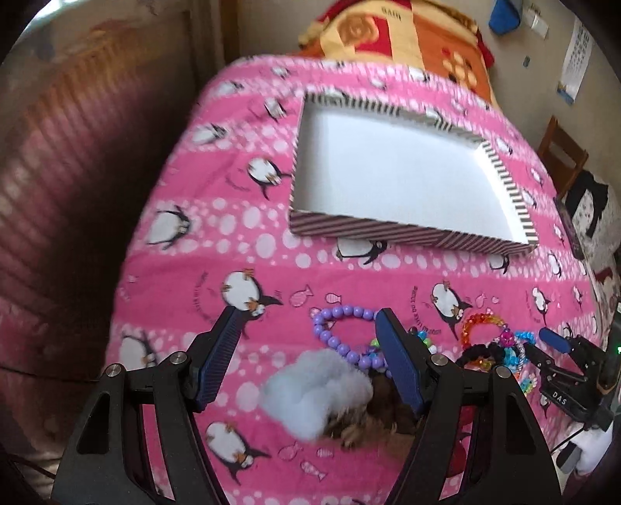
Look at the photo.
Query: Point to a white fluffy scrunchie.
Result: column 314, row 392
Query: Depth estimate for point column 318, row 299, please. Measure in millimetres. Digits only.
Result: 198
